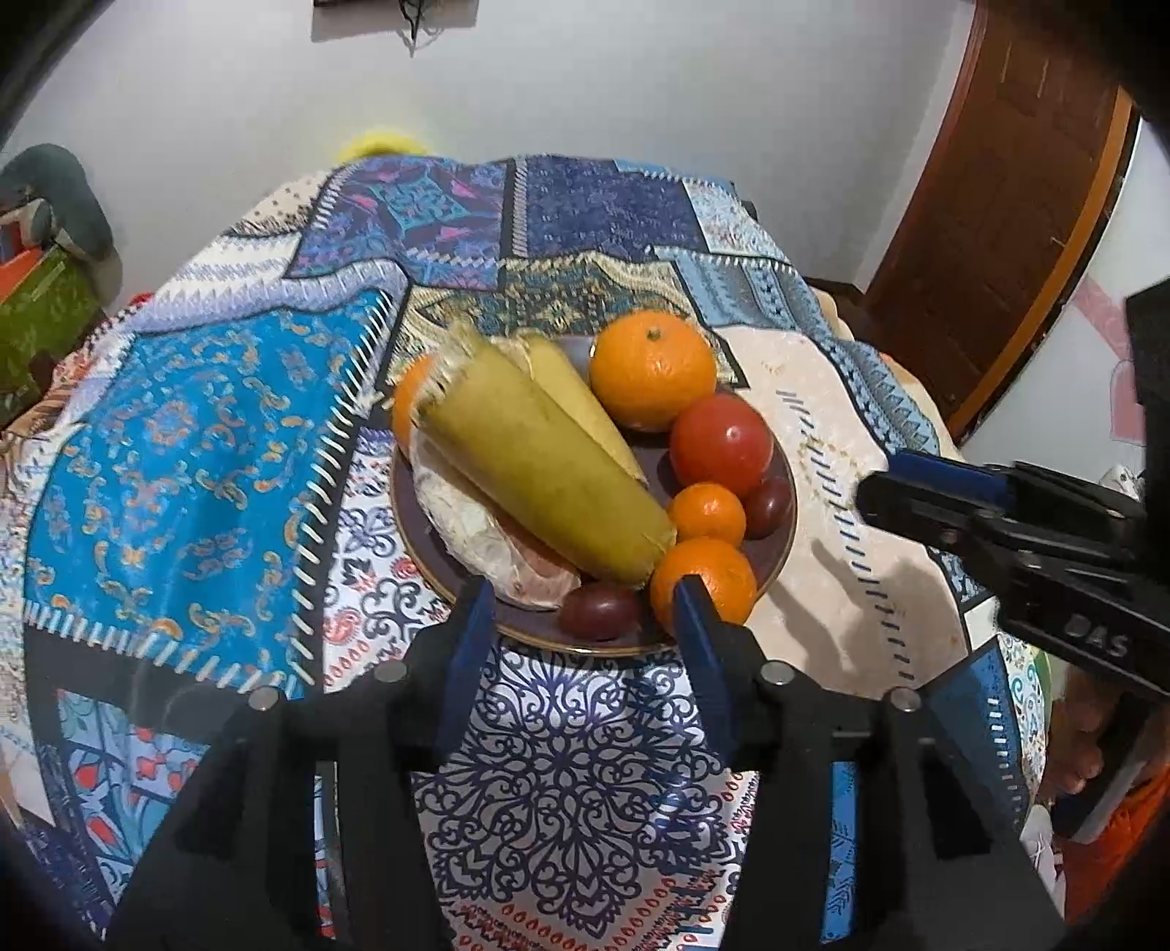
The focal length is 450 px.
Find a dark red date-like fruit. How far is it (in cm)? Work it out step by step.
Location: (603, 609)
Edges: (559, 611), (641, 611)
Span in the image = 641 − 559 = 82 px
Actual span ≈ 2.9 cm
Depth = focal length × actual span / span in the image = 450 × 2.9 / 82 = 15.9 cm
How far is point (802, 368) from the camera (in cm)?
30.9
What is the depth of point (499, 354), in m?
0.128
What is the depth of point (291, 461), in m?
0.192
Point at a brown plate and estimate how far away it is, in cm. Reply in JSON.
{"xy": [538, 628], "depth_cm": 15.4}
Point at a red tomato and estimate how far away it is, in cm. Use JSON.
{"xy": [721, 440], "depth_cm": 18.8}
